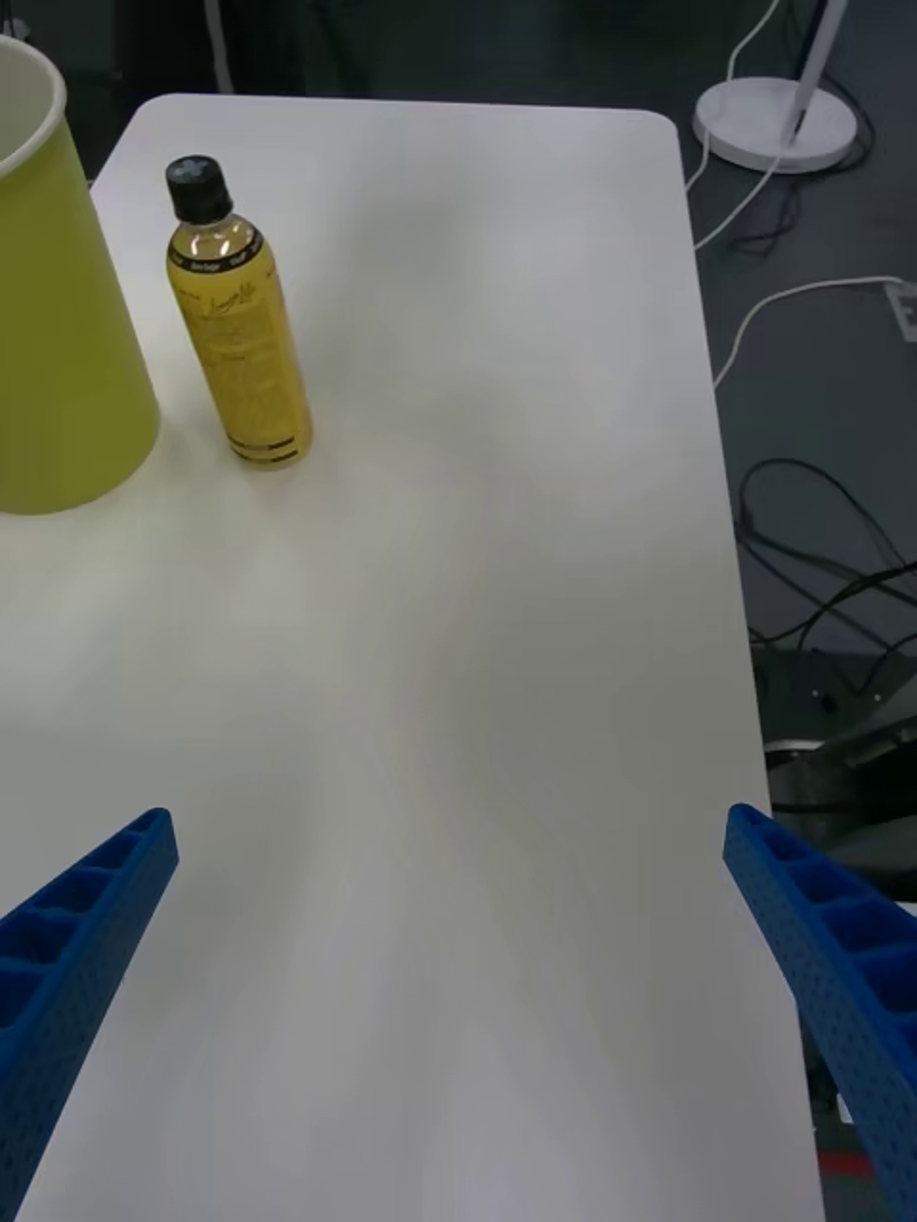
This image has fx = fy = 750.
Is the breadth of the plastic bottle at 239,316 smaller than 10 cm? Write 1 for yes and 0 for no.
1
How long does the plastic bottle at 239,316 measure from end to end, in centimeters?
About 20 cm.
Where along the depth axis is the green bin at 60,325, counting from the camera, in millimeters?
Somewhere near 440 mm.
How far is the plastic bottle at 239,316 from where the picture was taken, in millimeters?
It's 444 mm away.
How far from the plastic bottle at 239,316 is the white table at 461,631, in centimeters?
Best guess: 23 cm.
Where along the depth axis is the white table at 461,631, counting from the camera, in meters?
0.48 m or so.
